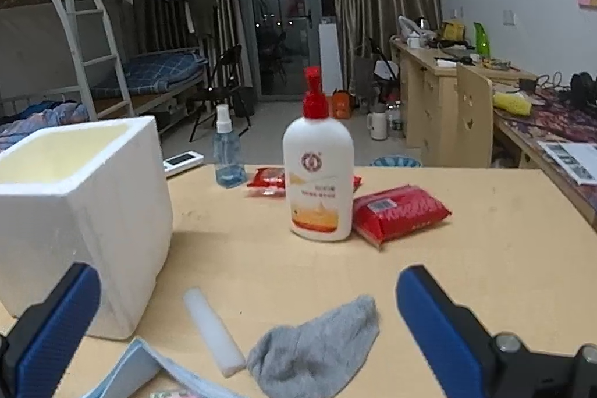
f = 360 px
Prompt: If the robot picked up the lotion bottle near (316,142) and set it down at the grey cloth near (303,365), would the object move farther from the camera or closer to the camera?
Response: closer

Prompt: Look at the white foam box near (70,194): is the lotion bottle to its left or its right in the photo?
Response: right

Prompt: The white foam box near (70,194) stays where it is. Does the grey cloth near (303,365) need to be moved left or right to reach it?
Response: left

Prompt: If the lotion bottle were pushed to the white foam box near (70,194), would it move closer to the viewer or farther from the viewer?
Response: closer

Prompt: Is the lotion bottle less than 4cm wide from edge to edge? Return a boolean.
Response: false

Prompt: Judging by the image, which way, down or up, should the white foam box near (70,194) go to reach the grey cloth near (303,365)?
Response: down

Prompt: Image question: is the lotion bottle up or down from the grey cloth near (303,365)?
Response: up

